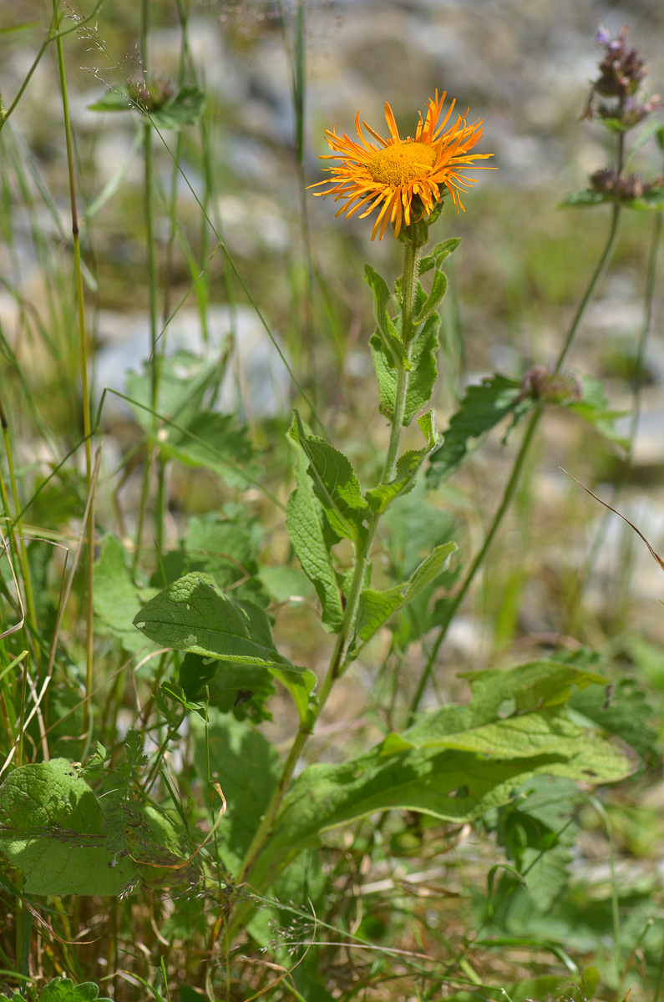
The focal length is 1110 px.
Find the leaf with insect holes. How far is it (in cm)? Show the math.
Pixel: (454, 761)
Edges: (274, 827), (595, 676)
Span in the image = √((595 - 274)² + (827 - 676)²) = 355 px
Real span ≈ 13.7 cm
Depth = focal length · real span / span in the image = 1110 · 13.7 / 355 = 42.8 cm
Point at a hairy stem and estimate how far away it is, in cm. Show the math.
Pixel: (352, 597)
Edges: (237, 923), (418, 246)
Span in the image = √((418 - 237)² + (923 - 246)²) = 701 px
Real span ≈ 25.0 cm
Depth = focal length · real span / span in the image = 1110 · 25.0 / 701 = 39.6 cm
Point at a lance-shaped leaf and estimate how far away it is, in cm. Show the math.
Pixel: (220, 631)
Edges: (155, 595), (314, 681)
Span in the image = √((314 - 155)² + (681 - 595)²) = 181 px
Real span ≈ 6.0 cm
Depth = focal length · real span / span in the image = 1110 · 6.0 / 181 = 36.8 cm
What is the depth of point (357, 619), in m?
0.399
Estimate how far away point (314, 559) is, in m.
0.396
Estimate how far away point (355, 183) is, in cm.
34.8
